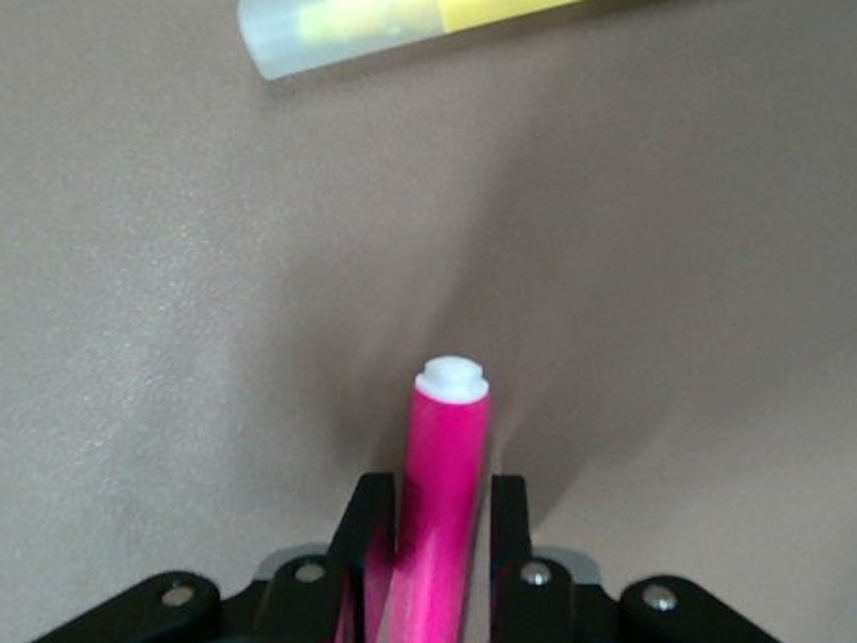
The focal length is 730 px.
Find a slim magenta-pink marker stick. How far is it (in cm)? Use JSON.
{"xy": [450, 403], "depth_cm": 14.3}
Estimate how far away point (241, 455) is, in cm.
15.5
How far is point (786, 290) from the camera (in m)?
0.157
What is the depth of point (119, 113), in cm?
14.1
